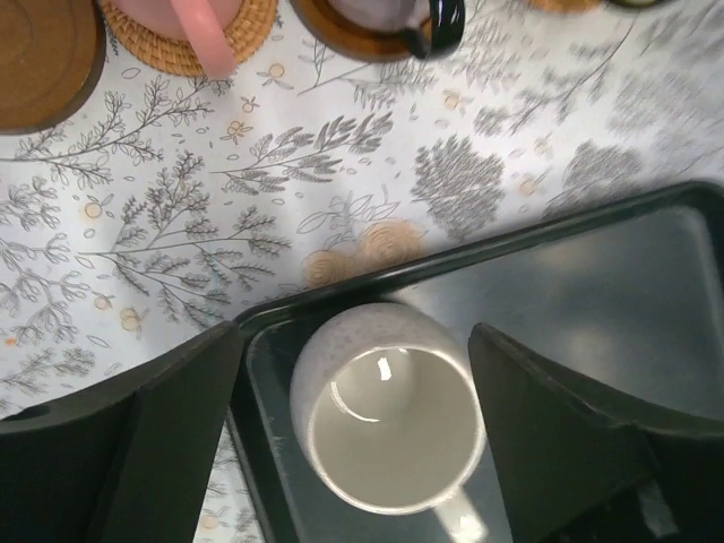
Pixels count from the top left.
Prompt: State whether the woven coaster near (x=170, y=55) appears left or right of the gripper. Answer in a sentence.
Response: I'd say left.

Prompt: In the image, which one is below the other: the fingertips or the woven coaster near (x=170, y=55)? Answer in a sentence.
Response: The fingertips appear below the woven coaster near (x=170, y=55) in the image.

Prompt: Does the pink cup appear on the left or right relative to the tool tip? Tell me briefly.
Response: Confirmed: left.

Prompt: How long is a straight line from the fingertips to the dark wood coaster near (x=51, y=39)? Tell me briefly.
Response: 24.0 cm in a straight line.

